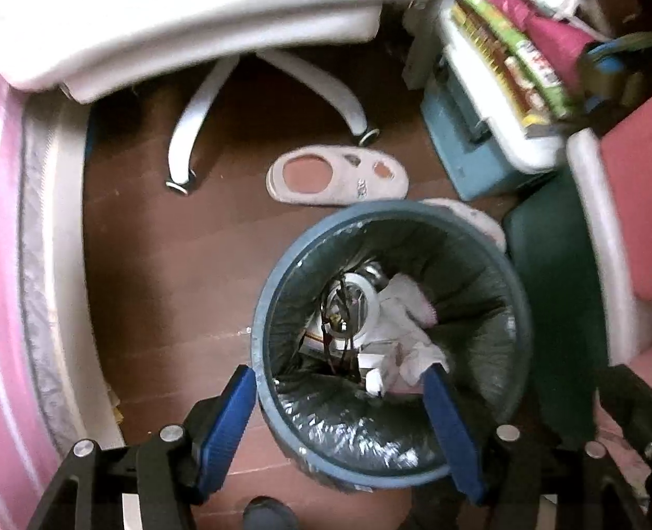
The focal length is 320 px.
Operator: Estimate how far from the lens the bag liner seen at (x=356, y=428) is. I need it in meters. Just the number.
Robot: 0.279
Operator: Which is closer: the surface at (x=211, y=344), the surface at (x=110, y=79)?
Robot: surface at (x=110, y=79)
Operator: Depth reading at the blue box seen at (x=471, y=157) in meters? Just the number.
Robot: 0.508
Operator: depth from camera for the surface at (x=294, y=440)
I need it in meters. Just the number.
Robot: 0.251
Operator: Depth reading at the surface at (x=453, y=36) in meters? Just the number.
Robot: 0.383
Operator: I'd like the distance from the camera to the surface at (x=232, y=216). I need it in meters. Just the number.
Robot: 0.590
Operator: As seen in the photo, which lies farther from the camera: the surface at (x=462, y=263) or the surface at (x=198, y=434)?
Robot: surface at (x=462, y=263)
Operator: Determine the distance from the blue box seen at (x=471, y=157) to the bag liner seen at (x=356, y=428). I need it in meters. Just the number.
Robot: 0.477
